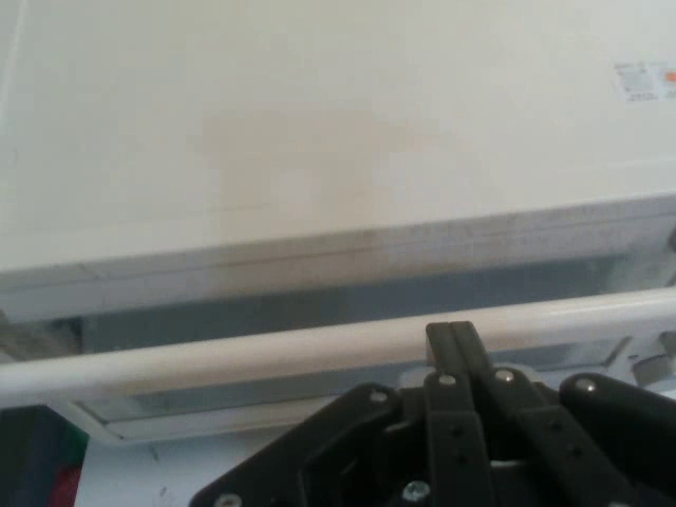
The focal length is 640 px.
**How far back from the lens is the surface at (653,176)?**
roughly 31.1 cm

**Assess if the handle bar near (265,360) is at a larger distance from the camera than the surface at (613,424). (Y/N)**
Y

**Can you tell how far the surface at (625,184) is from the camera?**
roughly 31.0 cm

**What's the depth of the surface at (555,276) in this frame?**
roughly 37.5 cm

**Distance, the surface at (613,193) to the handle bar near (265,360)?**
roughly 18.3 cm

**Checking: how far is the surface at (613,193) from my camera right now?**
roughly 30.8 cm

